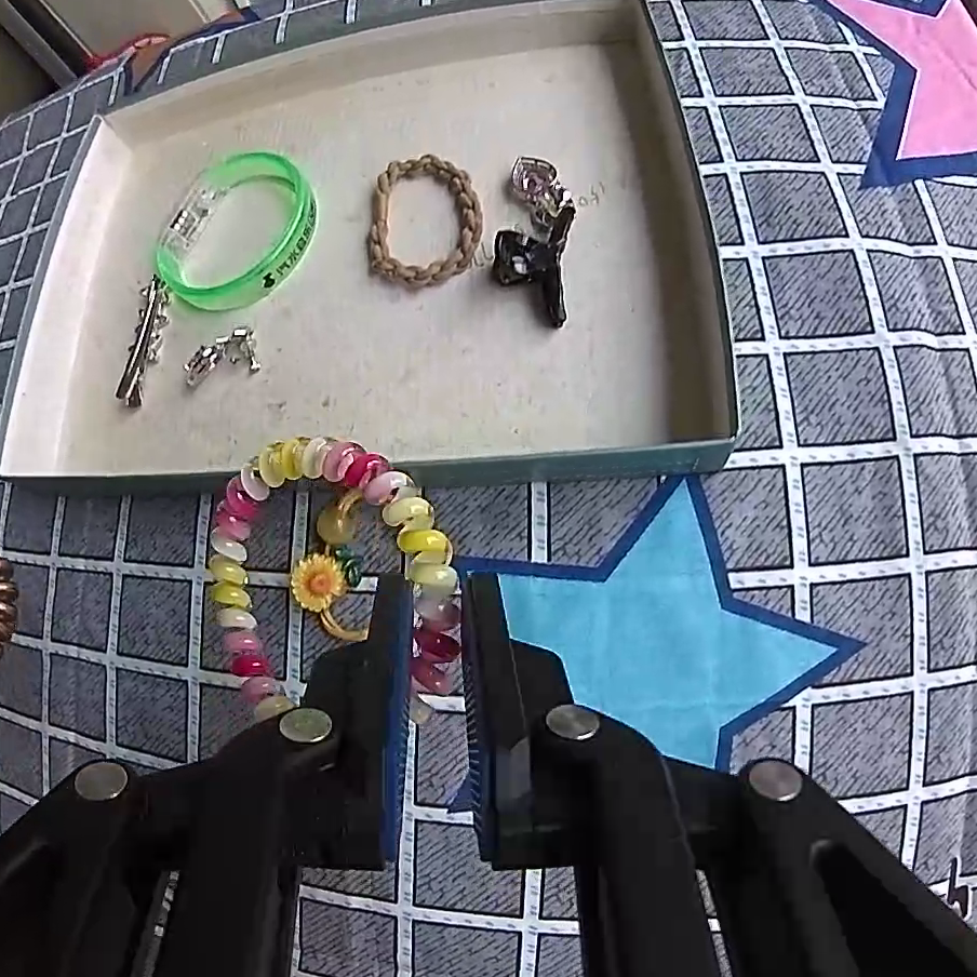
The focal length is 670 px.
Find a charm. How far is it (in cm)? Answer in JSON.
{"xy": [523, 258], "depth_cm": 22.1}
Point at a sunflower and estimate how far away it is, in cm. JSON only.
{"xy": [319, 580], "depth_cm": 21.7}
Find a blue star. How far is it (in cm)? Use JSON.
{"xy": [650, 629], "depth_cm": 19.4}
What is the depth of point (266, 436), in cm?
24.8
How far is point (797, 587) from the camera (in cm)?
18.4
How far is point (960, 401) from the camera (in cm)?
18.1
